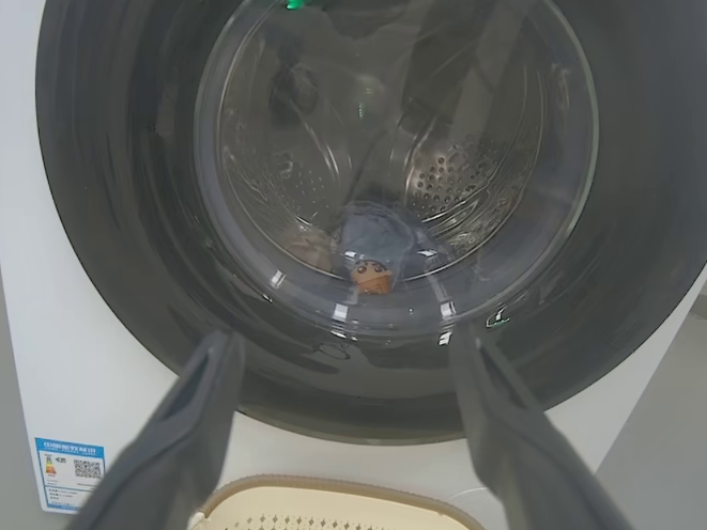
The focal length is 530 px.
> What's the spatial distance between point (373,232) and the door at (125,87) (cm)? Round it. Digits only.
25
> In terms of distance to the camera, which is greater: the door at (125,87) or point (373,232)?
point (373,232)
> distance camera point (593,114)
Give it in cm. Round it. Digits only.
35
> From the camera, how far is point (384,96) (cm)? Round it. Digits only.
41
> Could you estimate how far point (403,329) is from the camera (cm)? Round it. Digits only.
45
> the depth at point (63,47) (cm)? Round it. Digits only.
30
